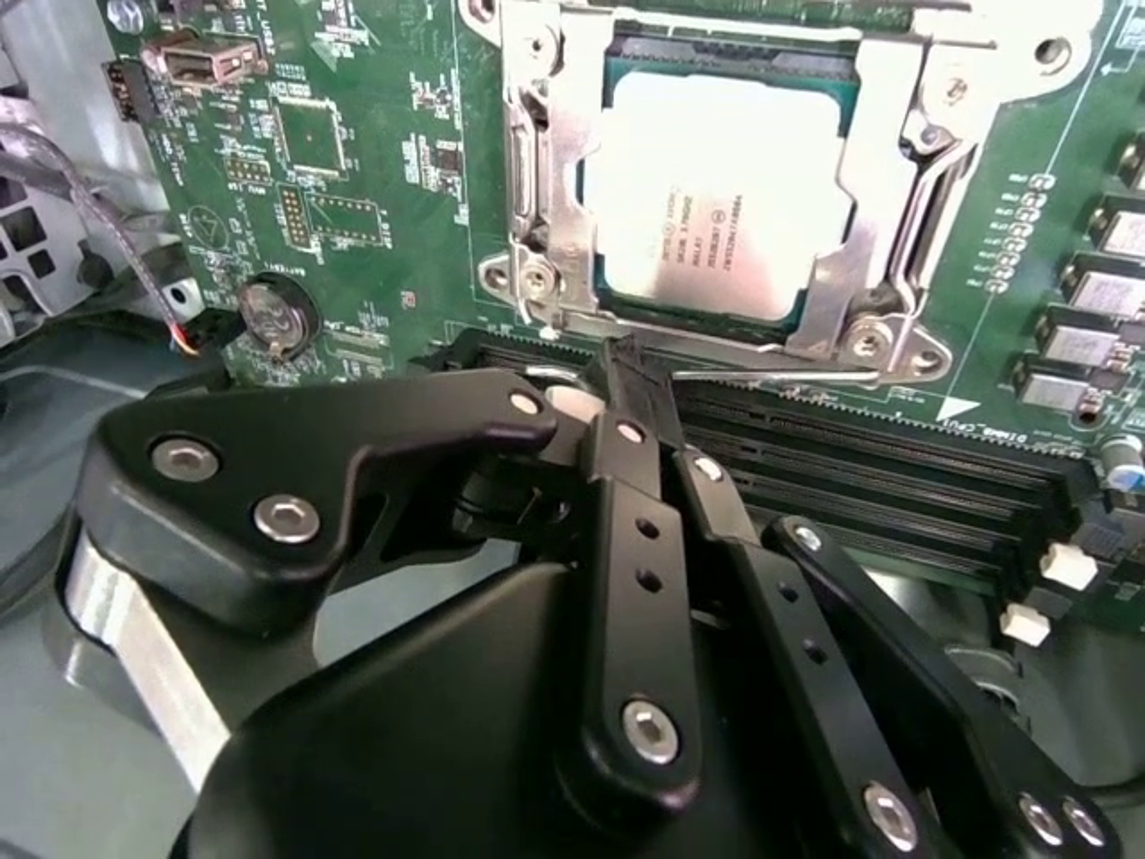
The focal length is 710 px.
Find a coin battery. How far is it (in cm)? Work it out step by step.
Pixel: (276, 315)
Endpoints: (247, 283), (309, 345)
Size in pixels = sqrt((309 - 247)^2 + (345 - 283)^2) = 88 px
True size: about 2.2 cm
Distance = focal length * true size / size in pixels = 710 * 2.2 / 88 = 17.8 cm
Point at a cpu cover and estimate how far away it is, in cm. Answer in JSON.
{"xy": [535, 195], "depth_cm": 14.3}
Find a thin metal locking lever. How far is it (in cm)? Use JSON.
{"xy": [788, 373], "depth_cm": 15.0}
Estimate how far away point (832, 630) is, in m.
0.11
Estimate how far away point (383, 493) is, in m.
0.09
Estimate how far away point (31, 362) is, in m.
0.24
